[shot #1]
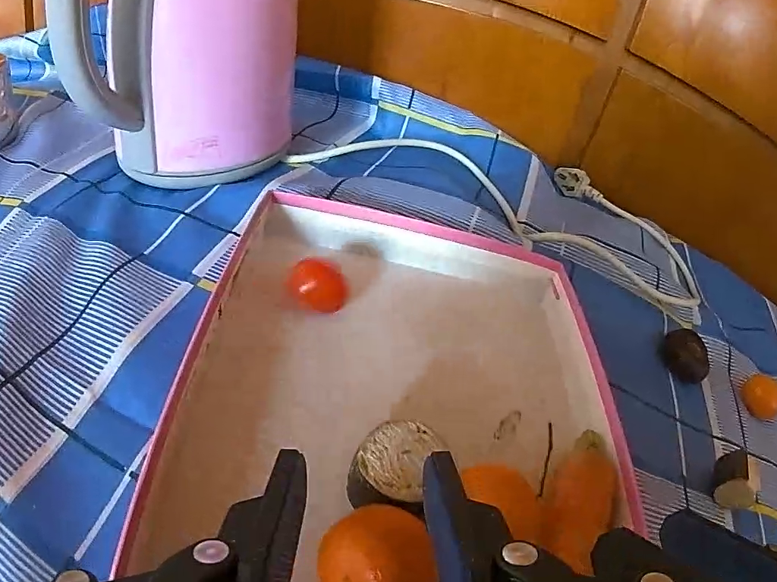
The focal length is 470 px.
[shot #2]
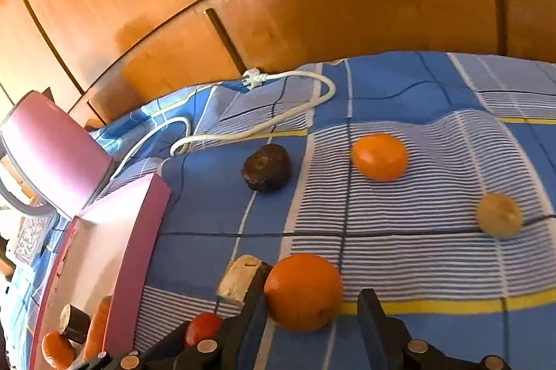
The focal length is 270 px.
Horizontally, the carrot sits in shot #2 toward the left.
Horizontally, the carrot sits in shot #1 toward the right.
